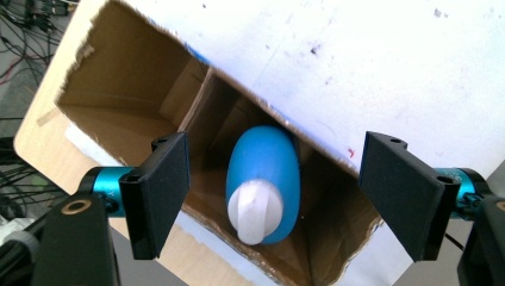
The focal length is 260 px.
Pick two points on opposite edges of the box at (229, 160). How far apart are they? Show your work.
Real size: about 25.6 cm
Opposite edges: (81, 47), (353, 255)
Size in pixels = sqrt((353 - 81)^2 + (255 - 47)^2) = 342 px
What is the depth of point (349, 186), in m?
0.281
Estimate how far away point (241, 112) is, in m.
0.344
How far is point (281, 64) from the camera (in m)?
0.331
